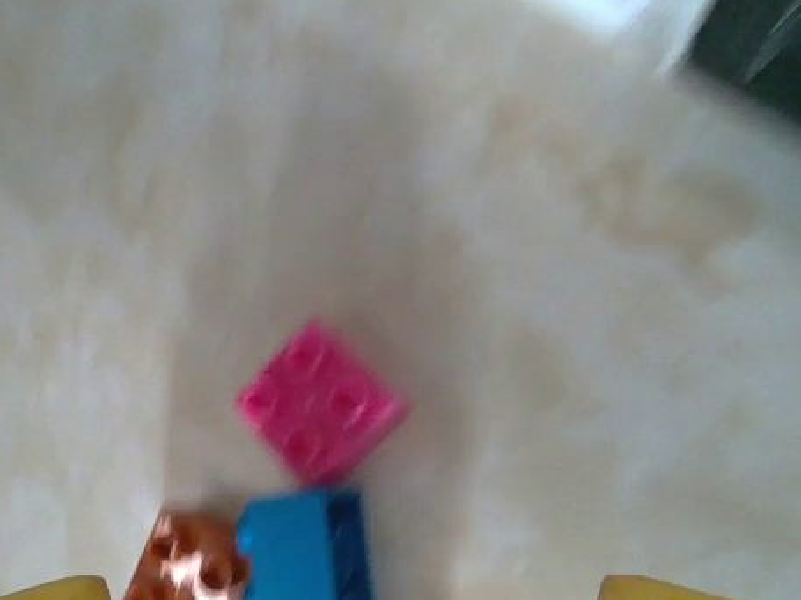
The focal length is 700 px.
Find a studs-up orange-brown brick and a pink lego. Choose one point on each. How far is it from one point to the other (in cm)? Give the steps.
Studs-up orange-brown brick: at (183, 597), depth ≈ 17.2 cm
Pink lego: at (321, 409), depth ≈ 17.1 cm
Offset across the image ≈ 5.8 cm
Depth offset = 17.2 - 17.1 = 0.1 cm
Straight-line distance = sqrt(offset across the image^2 + depth offset^2) = sqrt(5.8^2 + 0.1^2) = 5.8 cm
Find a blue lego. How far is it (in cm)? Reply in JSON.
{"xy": [308, 599], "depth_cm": 15.2}
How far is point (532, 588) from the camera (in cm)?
16.9
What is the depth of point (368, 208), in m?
0.20
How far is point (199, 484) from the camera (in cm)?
20.0
